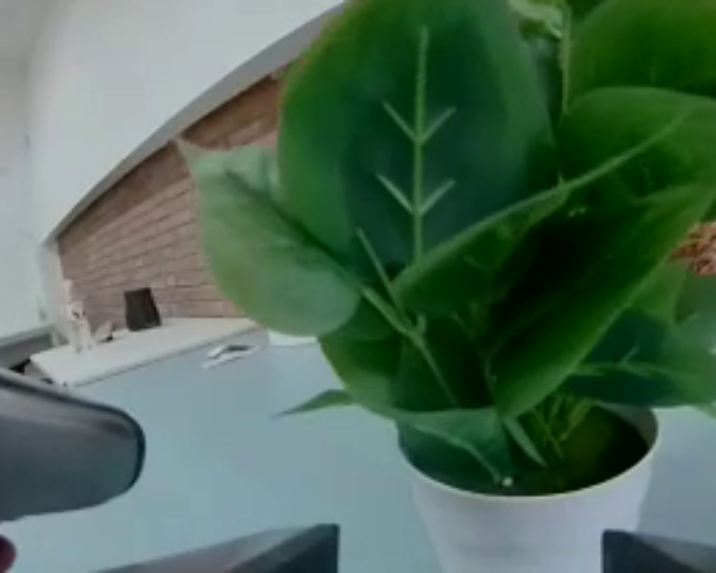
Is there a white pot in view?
Yes.
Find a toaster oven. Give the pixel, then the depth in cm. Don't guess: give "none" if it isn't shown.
none
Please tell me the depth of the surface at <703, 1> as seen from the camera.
7.0 centimeters.
